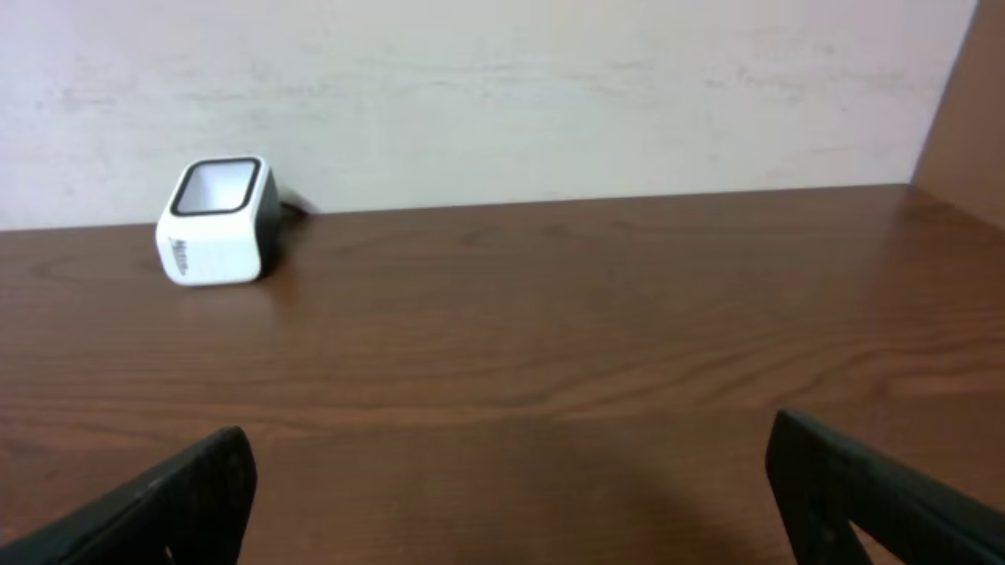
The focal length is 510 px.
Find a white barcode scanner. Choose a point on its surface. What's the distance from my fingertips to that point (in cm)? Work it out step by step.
Where the fingertips would meet: at (496, 467), depth ≈ 9.5 cm
White barcode scanner: at (217, 226), depth ≈ 43.6 cm
Forward = object depth − fingertip depth = 43.6 − 9.5 = 34.1 cm
Right of the fingertips ≈ -24.1 cm
Down from the fingertips ≈ -8.1 cm
Total distance = √(forward² + right² + down²) = √(34.1² + (-24.1)² + (-8.1)²) = 42.5 cm
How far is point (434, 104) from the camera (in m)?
0.532
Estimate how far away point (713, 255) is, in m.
0.472
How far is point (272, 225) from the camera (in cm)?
50.1
